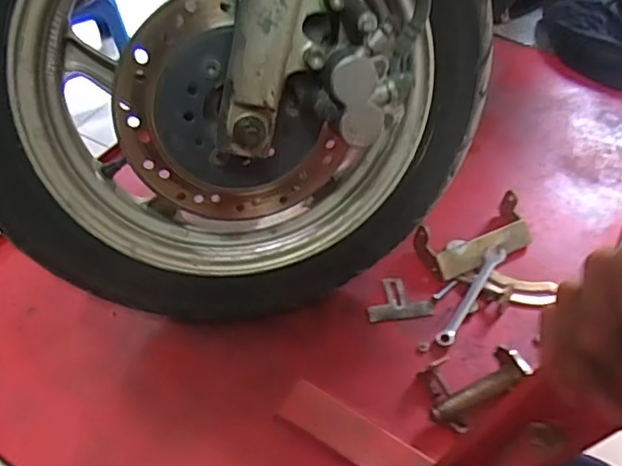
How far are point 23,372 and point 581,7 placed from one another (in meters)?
0.988

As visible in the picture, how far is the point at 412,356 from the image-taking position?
59.3cm

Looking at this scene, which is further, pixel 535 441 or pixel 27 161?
pixel 27 161

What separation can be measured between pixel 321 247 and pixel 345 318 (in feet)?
0.330

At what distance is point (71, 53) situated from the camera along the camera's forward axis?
0.458 m

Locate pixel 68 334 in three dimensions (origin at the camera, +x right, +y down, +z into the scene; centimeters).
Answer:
(-24.4, 10.2, 59.1)

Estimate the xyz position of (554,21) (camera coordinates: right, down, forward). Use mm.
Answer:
(402, -349, 967)

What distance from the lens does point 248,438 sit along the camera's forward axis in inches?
20.83

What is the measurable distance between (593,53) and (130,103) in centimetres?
78.7

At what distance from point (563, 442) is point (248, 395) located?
0.325m

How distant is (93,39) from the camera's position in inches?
71.37

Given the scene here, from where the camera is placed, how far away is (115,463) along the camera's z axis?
0.514m

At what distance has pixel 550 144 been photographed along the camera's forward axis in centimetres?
81.9

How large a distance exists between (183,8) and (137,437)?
37.0cm

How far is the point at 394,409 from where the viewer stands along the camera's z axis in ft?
1.827

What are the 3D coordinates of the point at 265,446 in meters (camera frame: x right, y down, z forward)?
(-0.040, 0.190, 0.523)

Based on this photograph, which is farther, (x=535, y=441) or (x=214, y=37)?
(x=214, y=37)

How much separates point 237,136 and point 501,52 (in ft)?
2.164

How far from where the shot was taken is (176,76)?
16.57 inches

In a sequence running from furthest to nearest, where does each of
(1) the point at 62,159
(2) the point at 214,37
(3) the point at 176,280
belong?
(3) the point at 176,280, (1) the point at 62,159, (2) the point at 214,37

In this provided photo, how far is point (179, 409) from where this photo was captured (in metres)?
0.548

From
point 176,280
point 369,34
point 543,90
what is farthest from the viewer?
point 543,90
